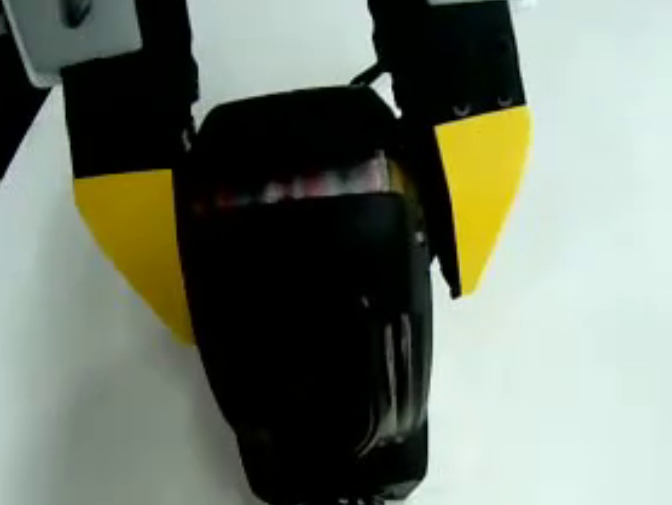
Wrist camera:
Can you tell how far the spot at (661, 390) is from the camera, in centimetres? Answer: 13.5
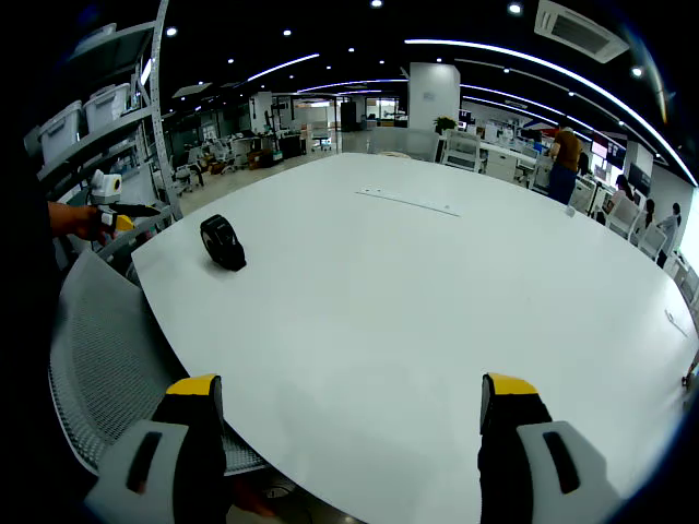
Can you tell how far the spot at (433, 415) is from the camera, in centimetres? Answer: 18.0
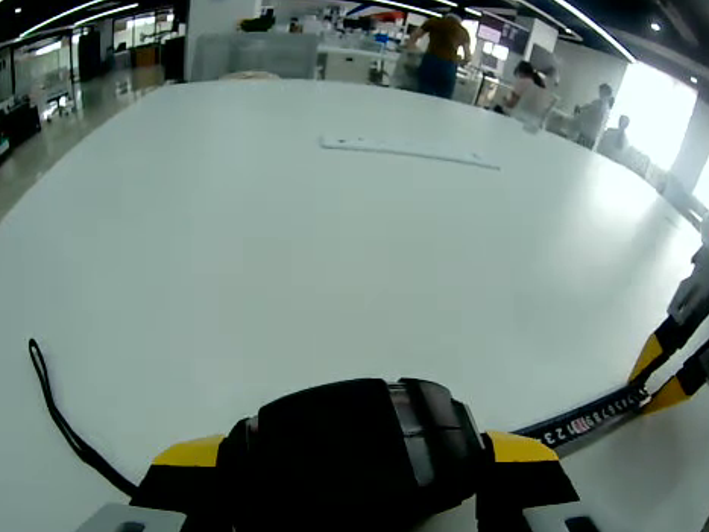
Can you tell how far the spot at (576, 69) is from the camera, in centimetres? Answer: 392.9
